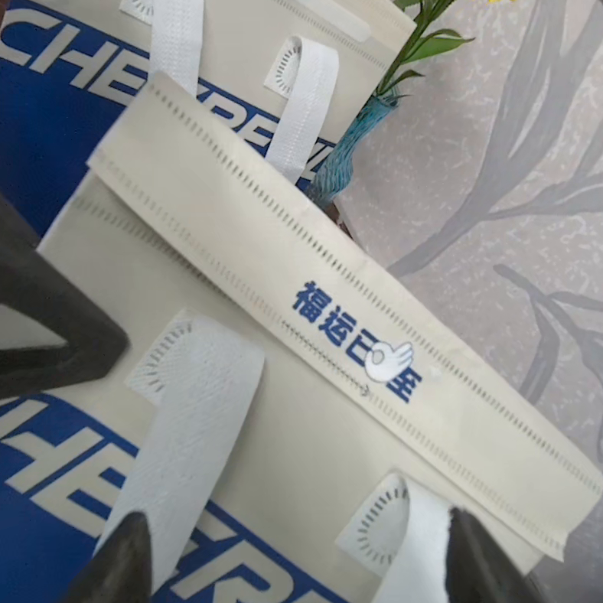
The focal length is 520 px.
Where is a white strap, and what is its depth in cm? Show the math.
Pixel: (213, 376)
Edge pixels: (145, 439), (222, 469)
Apparent span = √((222 − 145)² + (469 − 439)²) = 83 px
Actual span ≈ 2.2 cm
Depth = focal length × actual span ÷ apparent span = 520 × 2.2 ÷ 83 = 13.8 cm
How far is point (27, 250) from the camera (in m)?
0.12
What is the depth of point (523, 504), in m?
0.16
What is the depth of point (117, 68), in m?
0.23
